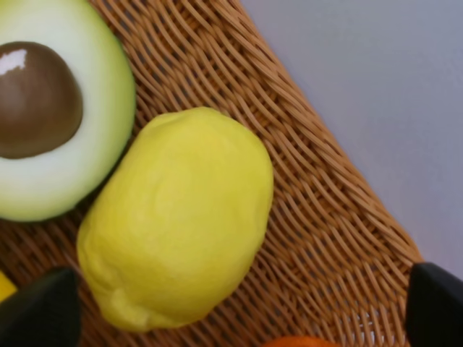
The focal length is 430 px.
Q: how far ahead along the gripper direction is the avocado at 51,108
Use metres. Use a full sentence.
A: In the gripper's forward direction, the gap from the tips to the avocado at 51,108 measures 0.033 metres.
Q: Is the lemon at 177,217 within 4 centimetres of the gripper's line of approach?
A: yes
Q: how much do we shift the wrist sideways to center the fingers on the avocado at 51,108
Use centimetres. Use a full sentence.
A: Seen from the wrist camera, the avocado at 51,108 is offset from the fingertips by 6.0 centimetres to the left.
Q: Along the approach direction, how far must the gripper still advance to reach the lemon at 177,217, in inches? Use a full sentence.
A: The approach depth from the fingertips to the lemon at 177,217 is about 0.8 inches.
